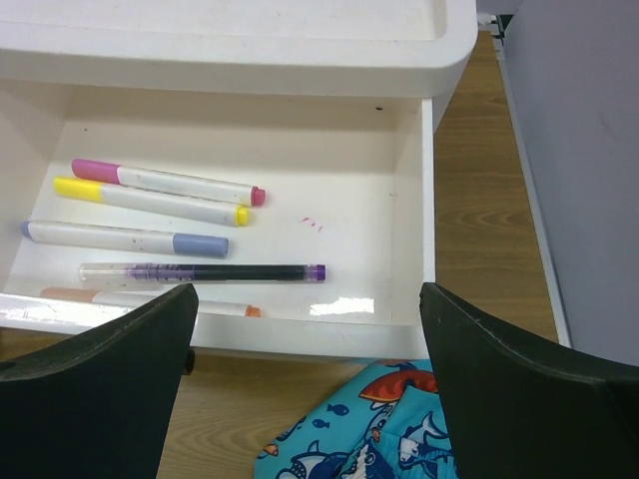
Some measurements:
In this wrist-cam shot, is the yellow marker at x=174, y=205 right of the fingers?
no
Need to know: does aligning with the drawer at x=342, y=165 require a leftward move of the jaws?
no
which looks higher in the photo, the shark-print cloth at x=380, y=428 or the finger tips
the finger tips
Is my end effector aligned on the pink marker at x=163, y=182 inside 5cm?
no
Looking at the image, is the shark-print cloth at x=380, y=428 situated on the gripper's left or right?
right
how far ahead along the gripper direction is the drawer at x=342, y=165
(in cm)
12.5cm
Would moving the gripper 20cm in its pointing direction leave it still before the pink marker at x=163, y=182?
no
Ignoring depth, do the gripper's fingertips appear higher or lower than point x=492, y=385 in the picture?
higher
